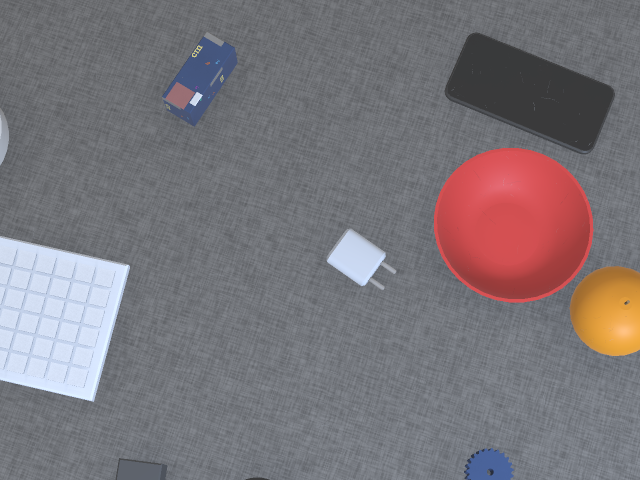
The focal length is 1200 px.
Tell me how far it is between the phone located at <530, 93> and the box located at <200, 78>. I need it in metres.
0.32m.
Could you check if the box located at <200, 78> is closer to the camera than 0.51m? (Y/N)
N.
The bowl located at <513, 225> from the spot at <594, 343>, distance in metres?
0.14m.
What is the Euclidean distance between the gear located at <490, 464> and the spot at <285, 239> in metres?
0.28m.
how far between the spot at <580, 298> and the spot at <273, 176>
I need it in metres.
0.31m.
Along the viewing direction, how far away is the gear located at <490, 464> in metres?
1.07m.
